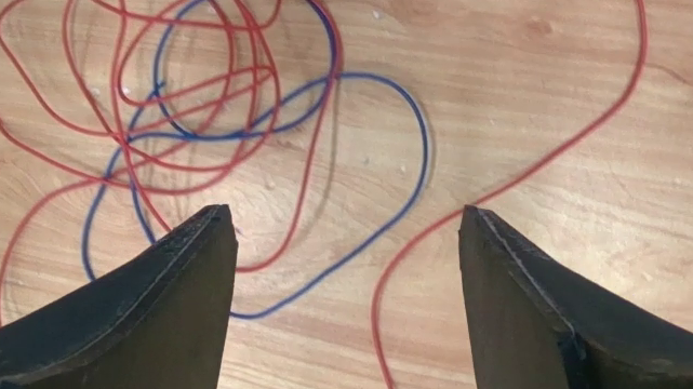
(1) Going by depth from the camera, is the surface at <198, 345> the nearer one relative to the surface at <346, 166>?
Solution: yes
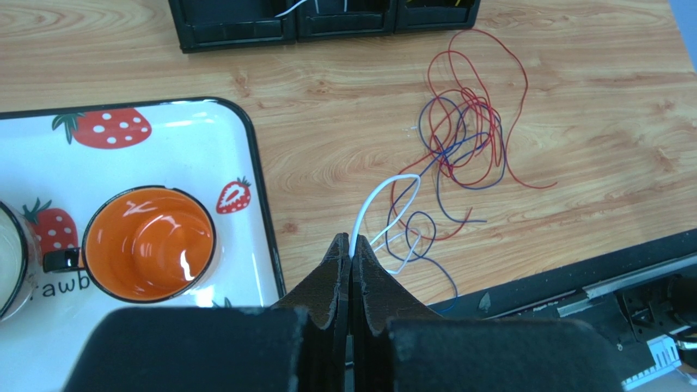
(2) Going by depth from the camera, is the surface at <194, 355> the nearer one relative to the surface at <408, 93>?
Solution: yes
